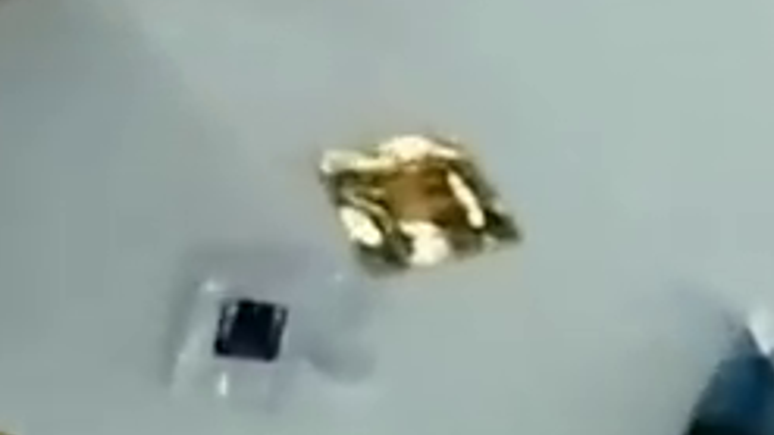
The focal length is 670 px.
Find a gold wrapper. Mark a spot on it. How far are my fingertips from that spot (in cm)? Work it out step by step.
Where the fingertips would meet: at (402, 420), depth ≈ 12.8 cm
Gold wrapper: at (418, 204), depth ≈ 25.4 cm
Forward = object depth - fingertip depth = 25.4 - 12.8 = 12.6 cm
Right of the fingertips ≈ 1.6 cm
Down from the fingertips ≈ -3.4 cm
Distance = √(forward² + right² + down²) = √(12.6² + 1.6² + (-3.4)²) = 13.1 cm
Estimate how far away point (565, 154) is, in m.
0.279
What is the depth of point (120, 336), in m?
0.205
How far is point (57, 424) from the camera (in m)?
0.178
